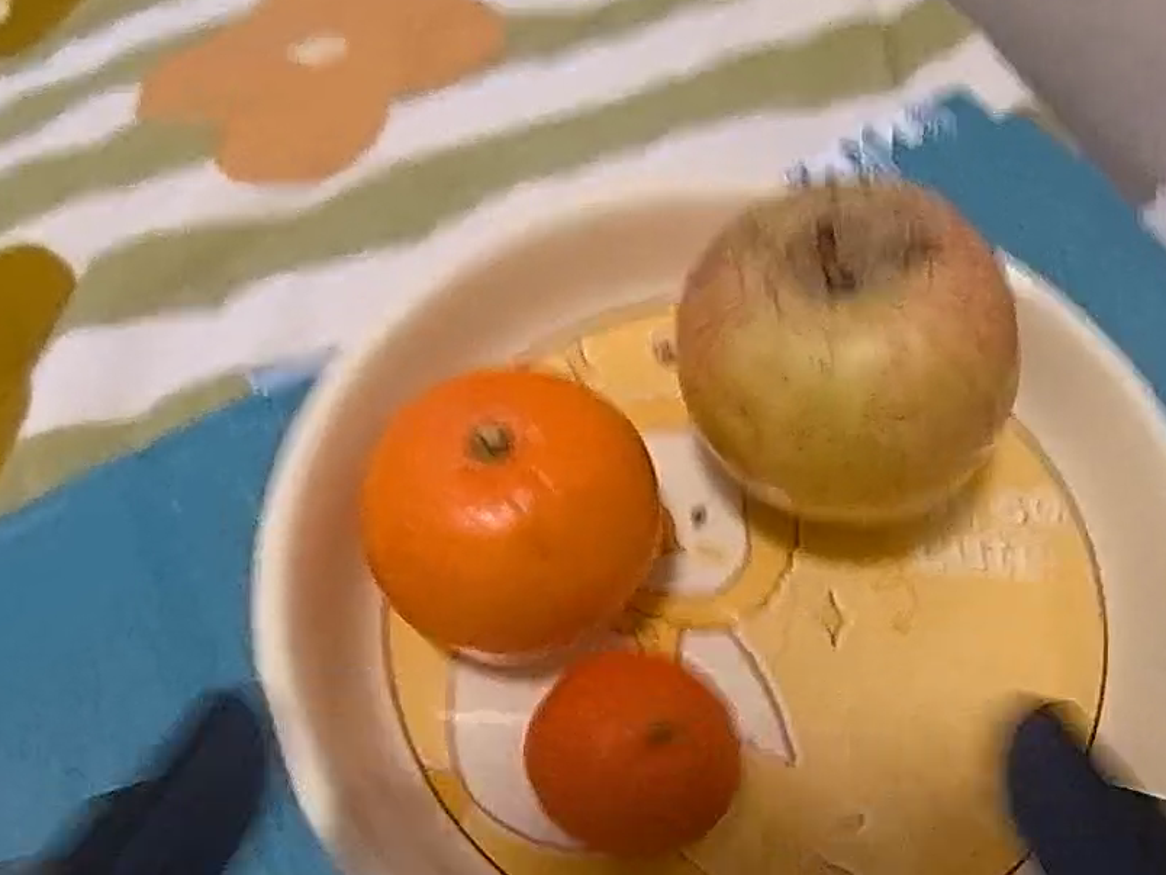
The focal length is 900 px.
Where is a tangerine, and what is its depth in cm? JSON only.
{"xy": [512, 499], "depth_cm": 15.0}
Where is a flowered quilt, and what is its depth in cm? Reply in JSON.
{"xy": [21, 225], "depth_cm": 50.2}
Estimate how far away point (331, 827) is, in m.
0.131
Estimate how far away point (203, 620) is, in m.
0.186
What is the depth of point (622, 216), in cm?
21.4
